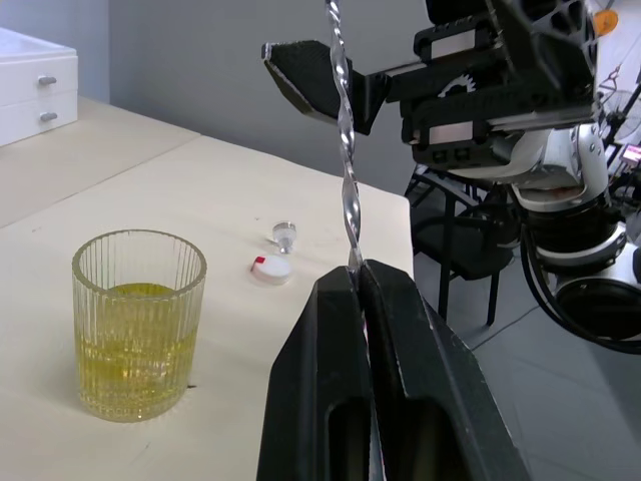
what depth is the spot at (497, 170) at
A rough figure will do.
Estimated at 8 in.
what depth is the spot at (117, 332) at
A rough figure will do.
Estimated at 8 in.
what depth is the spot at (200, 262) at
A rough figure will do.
Estimated at 9 in.
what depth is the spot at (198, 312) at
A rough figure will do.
Estimated at 9 in.
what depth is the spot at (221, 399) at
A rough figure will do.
Estimated at 11 in.
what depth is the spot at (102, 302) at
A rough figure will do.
Estimated at 8 in.
